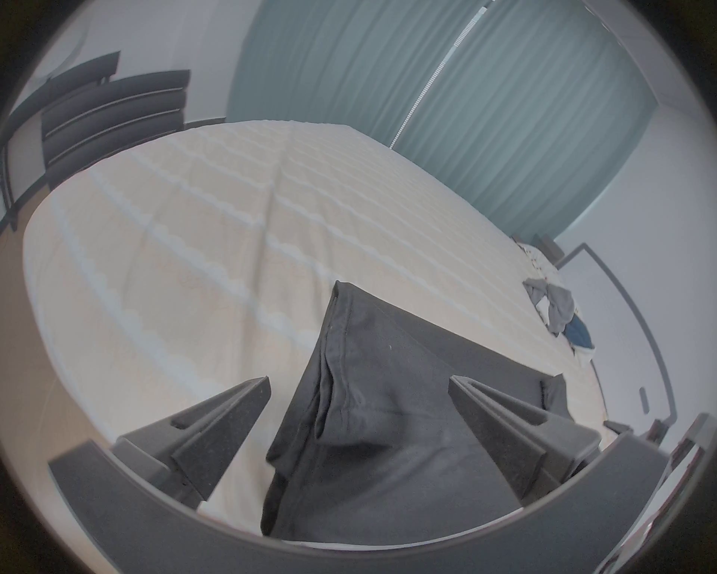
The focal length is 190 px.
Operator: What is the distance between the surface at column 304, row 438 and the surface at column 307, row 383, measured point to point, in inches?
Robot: Close to 1.5 in.
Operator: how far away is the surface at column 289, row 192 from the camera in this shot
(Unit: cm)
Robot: Roughly 26.3 cm from the viewpoint.
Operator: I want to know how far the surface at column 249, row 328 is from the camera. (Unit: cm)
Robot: The camera is 13.3 cm from the surface at column 249, row 328.
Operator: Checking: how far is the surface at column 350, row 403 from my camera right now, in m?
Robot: 0.119 m from the camera.
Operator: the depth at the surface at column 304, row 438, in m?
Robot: Roughly 0.097 m.
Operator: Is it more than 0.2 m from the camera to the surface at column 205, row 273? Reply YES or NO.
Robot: NO.
